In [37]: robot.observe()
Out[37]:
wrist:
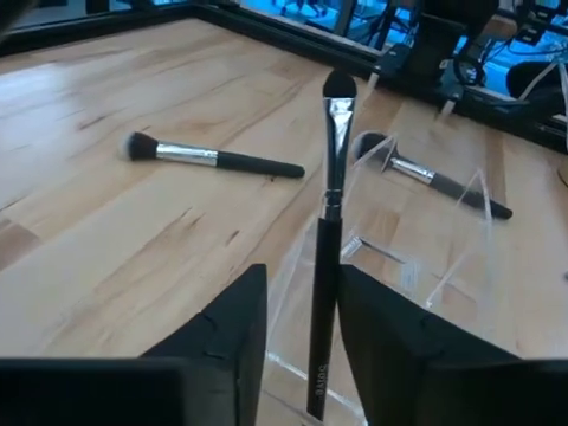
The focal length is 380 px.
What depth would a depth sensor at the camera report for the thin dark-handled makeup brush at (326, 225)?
approx. 10.0 cm
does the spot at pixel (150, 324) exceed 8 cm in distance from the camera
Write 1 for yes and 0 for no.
1
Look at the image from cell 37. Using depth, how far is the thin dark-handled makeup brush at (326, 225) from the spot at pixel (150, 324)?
approx. 13.1 cm
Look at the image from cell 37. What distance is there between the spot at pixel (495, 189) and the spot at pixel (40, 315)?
approx. 39.8 cm
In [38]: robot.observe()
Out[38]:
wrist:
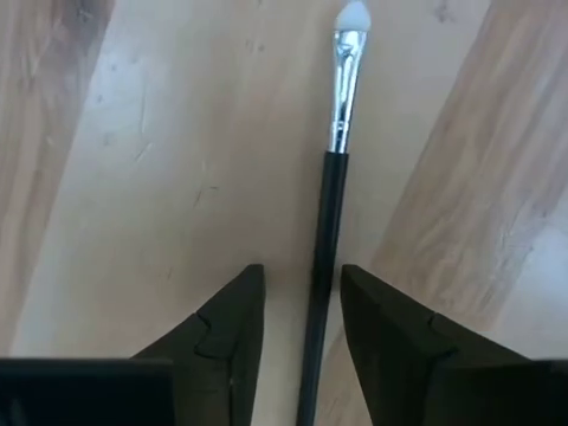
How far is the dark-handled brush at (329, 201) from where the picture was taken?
approx. 10.5 cm
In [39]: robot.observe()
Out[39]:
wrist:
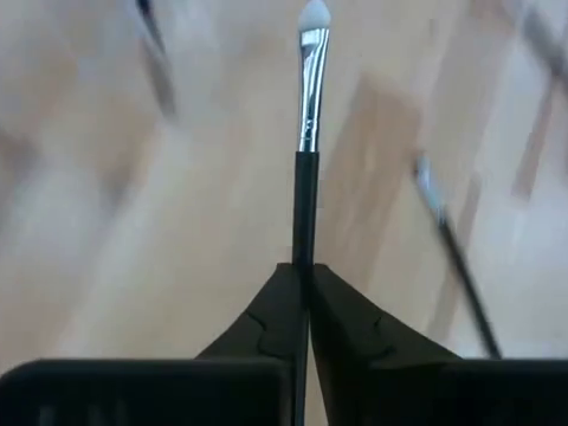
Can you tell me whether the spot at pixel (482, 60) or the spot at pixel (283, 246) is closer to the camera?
the spot at pixel (283, 246)
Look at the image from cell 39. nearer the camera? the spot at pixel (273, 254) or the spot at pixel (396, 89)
the spot at pixel (273, 254)
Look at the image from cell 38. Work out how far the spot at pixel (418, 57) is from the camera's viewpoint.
approx. 10.1 cm
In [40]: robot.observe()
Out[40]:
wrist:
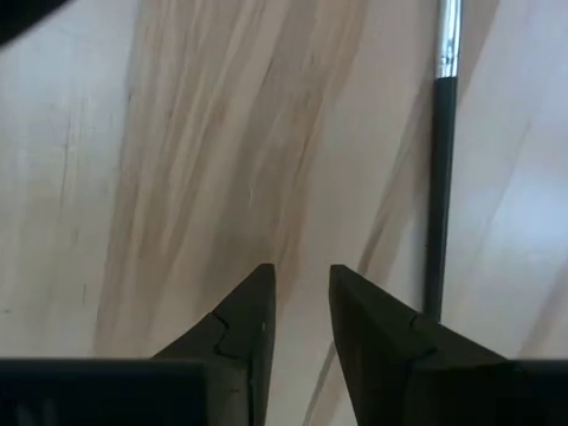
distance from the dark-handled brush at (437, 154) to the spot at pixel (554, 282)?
approx. 7.7 cm
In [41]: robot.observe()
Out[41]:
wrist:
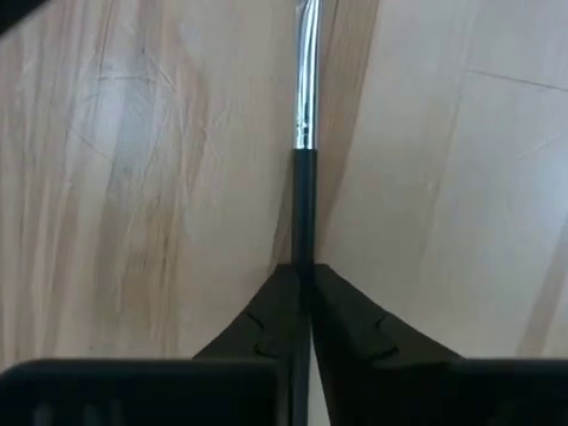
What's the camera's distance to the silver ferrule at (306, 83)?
approx. 10.1 cm
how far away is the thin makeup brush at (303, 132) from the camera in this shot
approx. 10.2 cm
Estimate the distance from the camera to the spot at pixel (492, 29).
approx. 10.2 cm
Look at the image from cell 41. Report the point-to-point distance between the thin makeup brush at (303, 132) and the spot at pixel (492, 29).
approx. 5.6 cm
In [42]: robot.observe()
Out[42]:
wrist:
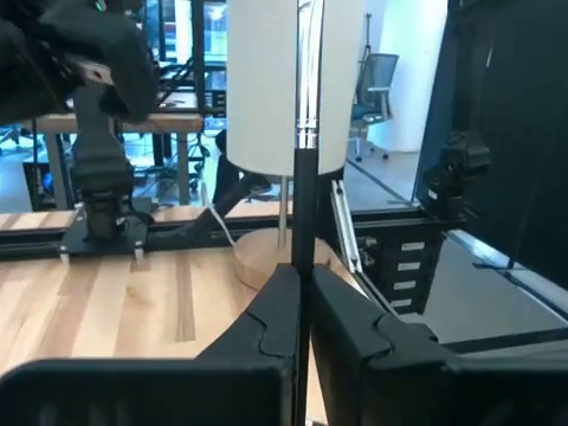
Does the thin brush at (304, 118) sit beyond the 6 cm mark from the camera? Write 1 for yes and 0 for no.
1
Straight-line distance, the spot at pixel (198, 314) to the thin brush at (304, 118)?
approx. 42.6 cm
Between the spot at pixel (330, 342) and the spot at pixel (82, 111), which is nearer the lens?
the spot at pixel (330, 342)
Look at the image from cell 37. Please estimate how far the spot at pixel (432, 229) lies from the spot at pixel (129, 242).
approx. 23.0 cm
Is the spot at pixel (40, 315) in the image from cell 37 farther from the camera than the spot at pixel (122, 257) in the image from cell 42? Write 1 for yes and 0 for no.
0
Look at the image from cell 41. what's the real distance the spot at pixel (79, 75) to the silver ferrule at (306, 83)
approx. 5.9 cm
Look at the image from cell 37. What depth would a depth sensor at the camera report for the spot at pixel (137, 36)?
approx. 50.4 cm
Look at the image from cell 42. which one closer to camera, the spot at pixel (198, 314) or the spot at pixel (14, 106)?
the spot at pixel (14, 106)
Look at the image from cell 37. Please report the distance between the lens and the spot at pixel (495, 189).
approx. 39.1 cm
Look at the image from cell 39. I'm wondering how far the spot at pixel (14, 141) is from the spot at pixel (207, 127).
approx. 9.9 cm
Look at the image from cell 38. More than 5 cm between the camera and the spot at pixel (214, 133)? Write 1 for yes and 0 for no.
1
